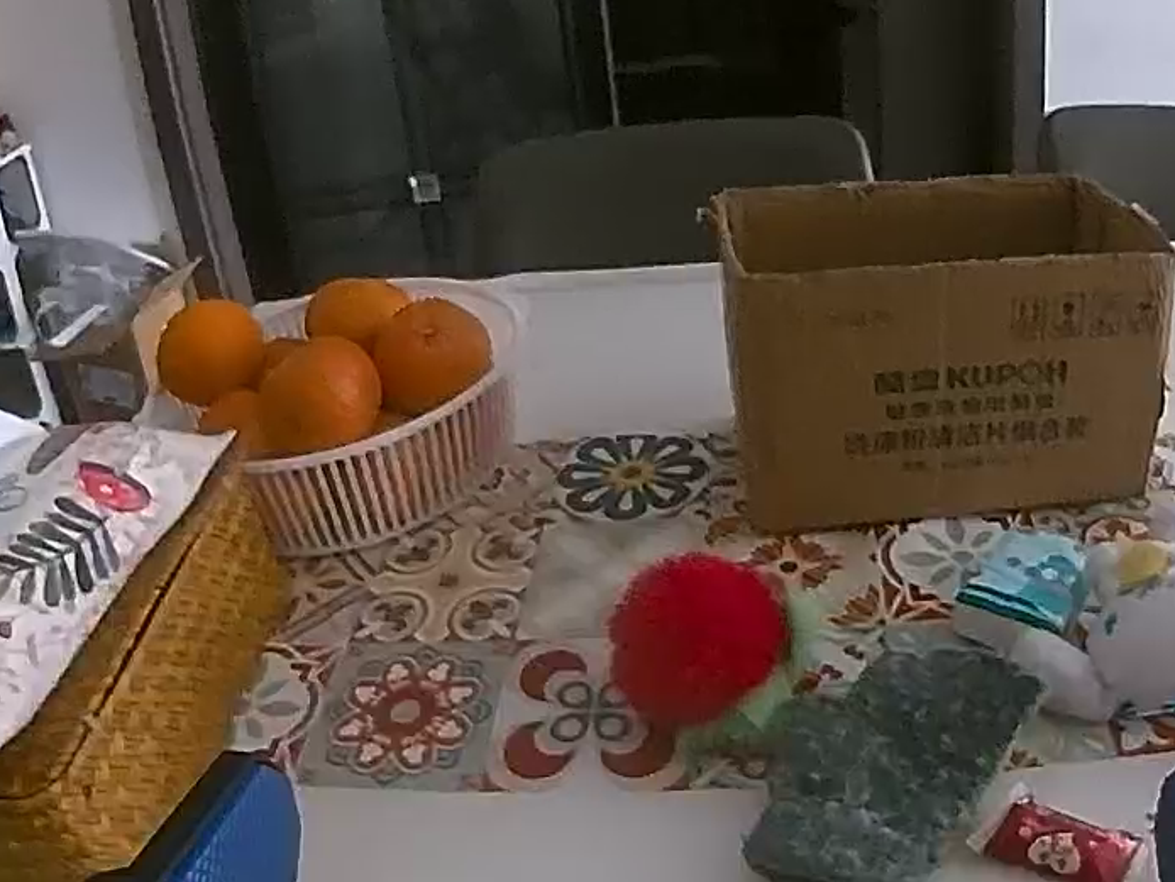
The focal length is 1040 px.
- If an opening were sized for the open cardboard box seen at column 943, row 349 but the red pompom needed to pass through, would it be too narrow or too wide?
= too wide
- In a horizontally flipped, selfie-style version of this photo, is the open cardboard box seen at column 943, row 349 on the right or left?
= left
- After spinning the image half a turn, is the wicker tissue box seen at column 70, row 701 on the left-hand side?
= no
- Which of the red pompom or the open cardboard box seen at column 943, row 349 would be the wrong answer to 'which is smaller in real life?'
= the open cardboard box
